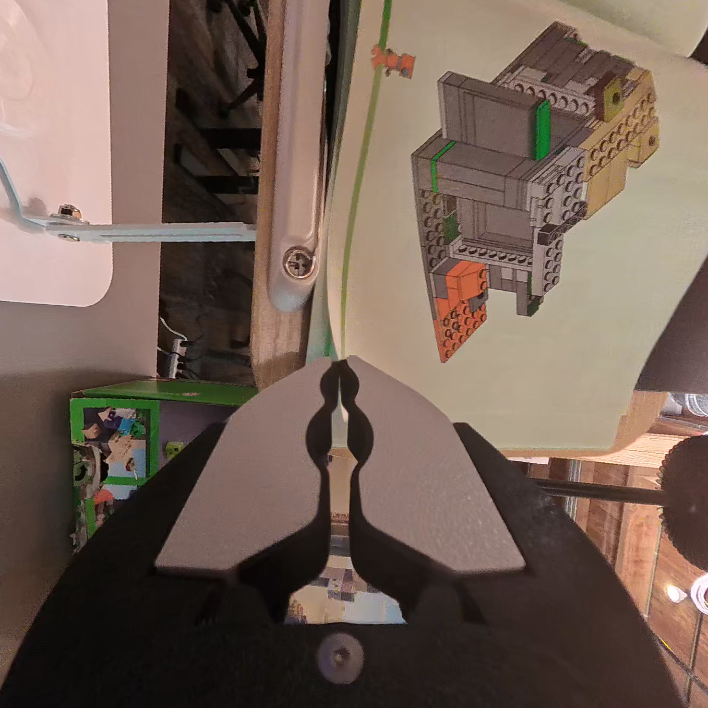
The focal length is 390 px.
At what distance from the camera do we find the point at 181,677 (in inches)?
1.72

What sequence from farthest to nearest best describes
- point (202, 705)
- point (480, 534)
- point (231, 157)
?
point (231, 157)
point (480, 534)
point (202, 705)

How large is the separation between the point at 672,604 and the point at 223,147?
4.523m

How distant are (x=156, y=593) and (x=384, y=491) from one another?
0.043 m

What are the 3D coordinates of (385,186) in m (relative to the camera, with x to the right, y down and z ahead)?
(0.011, -0.059, 0.146)

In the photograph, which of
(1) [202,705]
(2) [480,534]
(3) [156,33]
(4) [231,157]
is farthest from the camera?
(4) [231,157]

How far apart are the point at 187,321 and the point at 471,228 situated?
1.752 metres

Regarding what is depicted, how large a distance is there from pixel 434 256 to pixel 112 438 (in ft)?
0.741

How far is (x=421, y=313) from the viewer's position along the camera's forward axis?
161mm

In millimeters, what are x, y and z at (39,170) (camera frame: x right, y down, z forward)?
(-172, -99, 215)

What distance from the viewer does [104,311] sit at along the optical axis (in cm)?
27.5

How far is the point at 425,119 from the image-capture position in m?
0.147

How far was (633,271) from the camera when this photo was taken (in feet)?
0.632

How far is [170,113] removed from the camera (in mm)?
1534

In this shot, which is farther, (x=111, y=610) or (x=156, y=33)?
(x=156, y=33)

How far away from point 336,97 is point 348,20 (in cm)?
2.3

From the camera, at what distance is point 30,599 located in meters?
0.218

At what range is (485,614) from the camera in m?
0.055

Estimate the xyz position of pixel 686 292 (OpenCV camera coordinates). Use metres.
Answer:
(0.180, -0.032, 0.220)

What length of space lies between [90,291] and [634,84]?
0.309 meters

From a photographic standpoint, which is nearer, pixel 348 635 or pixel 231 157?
pixel 348 635

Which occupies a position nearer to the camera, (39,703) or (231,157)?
(39,703)

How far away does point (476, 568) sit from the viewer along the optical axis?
62 millimetres
